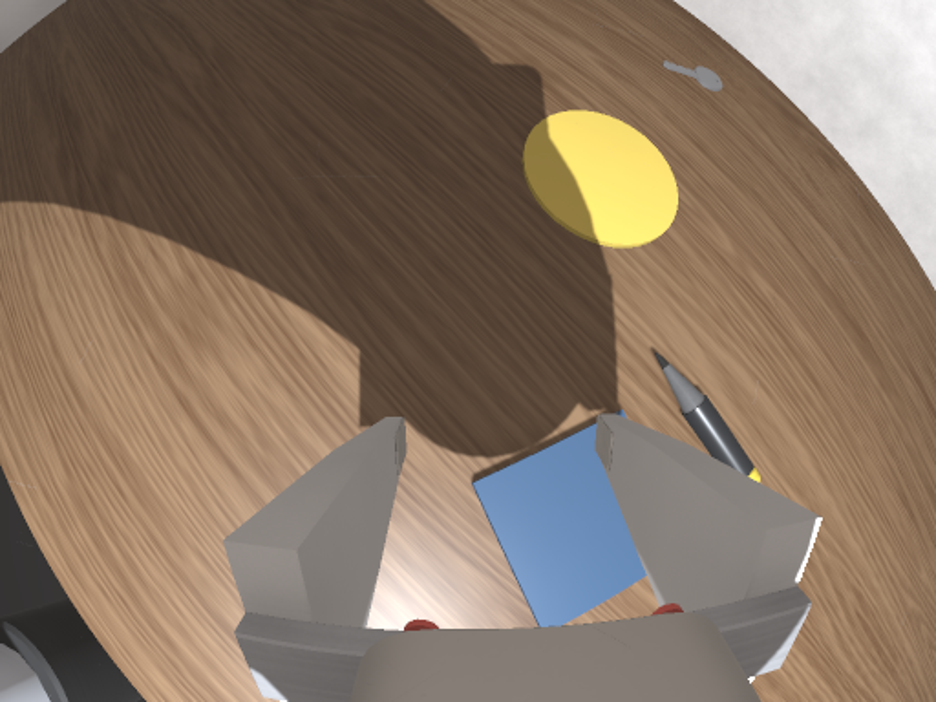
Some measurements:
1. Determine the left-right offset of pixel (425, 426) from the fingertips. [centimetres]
left by 3.2 cm
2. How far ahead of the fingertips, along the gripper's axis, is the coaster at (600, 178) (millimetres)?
117 mm
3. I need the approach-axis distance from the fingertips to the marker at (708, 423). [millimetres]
48 mm
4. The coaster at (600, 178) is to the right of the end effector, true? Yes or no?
yes
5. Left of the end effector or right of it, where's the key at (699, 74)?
right
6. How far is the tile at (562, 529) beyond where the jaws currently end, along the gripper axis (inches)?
1.0 in
